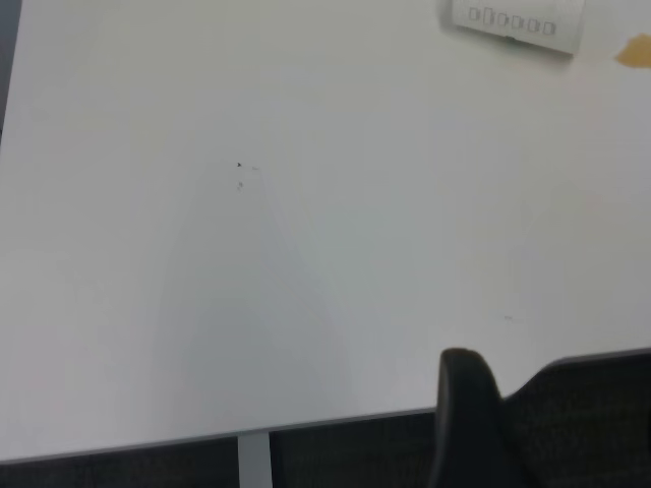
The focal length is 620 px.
[INFO] pixel x=139, y=269 depth estimate (centimeters): 52.2
[INFO] depth at pixel x=335, y=19 (centimeters): 63.5
[INFO] real distance pixel x=335, y=19 to pixel x=173, y=199 (centimeters): 25.2
